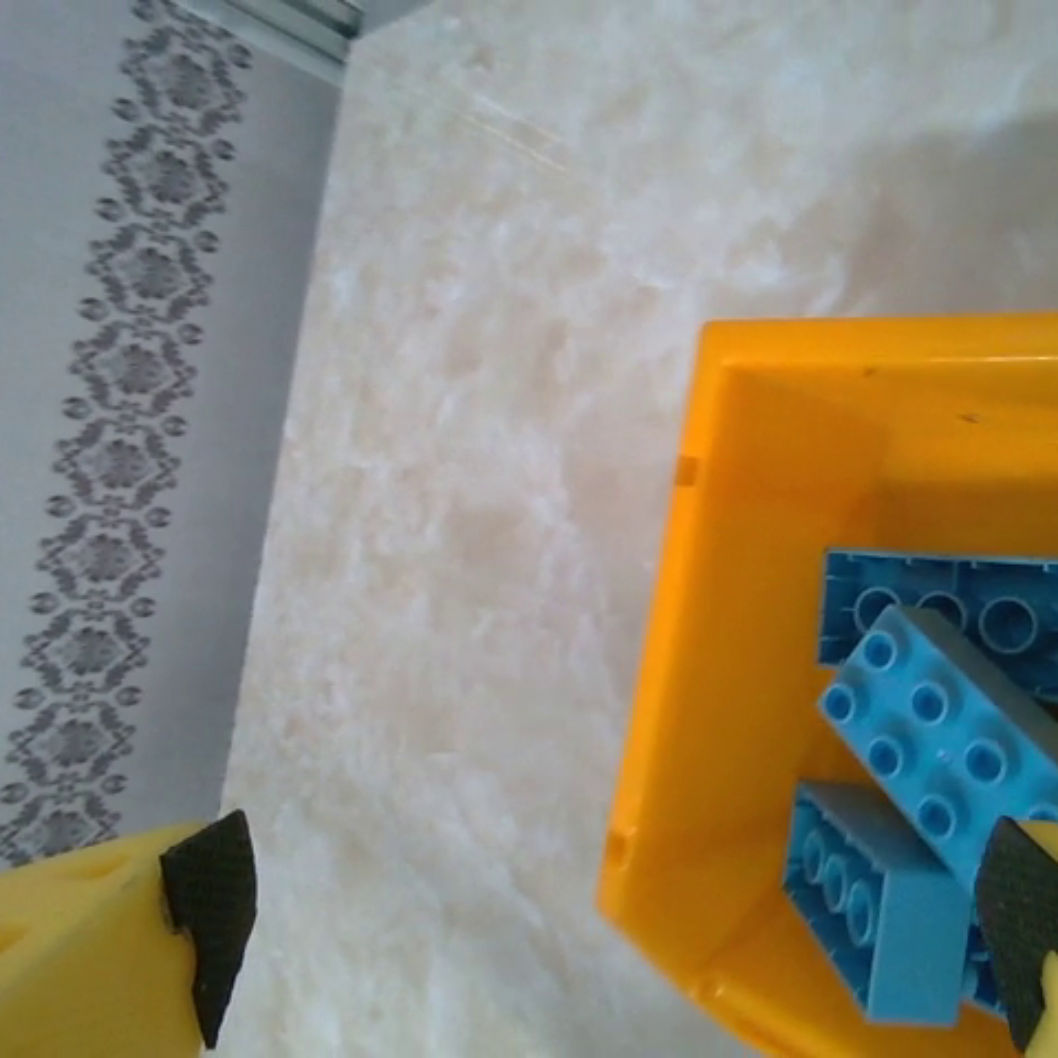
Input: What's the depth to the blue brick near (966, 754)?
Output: 7in
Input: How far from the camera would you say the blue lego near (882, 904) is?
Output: 7in
